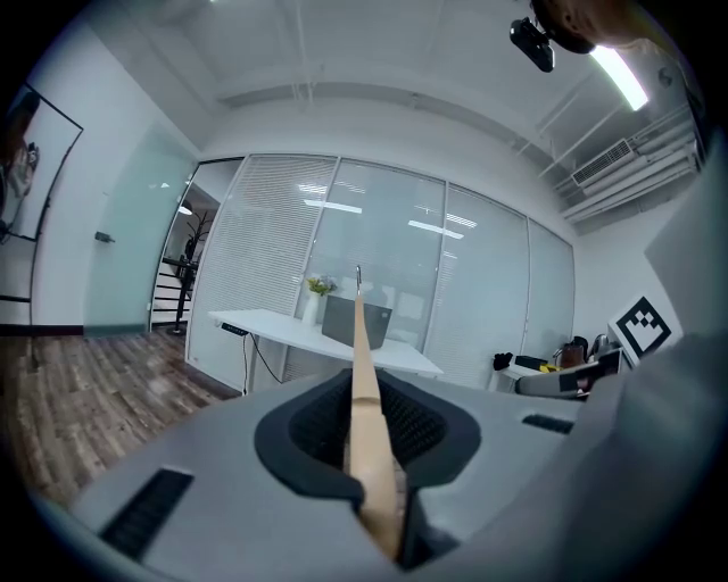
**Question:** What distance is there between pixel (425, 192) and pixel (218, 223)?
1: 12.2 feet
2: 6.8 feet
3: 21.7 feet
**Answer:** 2

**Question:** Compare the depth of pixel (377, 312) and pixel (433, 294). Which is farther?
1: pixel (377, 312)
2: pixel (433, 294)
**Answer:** 2

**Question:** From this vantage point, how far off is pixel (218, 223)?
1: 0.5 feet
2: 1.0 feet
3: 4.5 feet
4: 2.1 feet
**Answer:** 3

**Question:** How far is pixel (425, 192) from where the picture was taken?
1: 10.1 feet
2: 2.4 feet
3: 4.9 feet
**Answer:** 3

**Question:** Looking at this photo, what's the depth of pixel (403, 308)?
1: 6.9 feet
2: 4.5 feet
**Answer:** 2

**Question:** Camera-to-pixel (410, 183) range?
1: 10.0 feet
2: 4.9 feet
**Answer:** 2

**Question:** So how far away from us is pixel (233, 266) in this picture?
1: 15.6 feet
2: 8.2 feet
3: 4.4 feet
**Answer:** 3

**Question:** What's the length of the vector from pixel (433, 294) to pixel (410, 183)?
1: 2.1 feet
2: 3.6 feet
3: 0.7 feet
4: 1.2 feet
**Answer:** 2

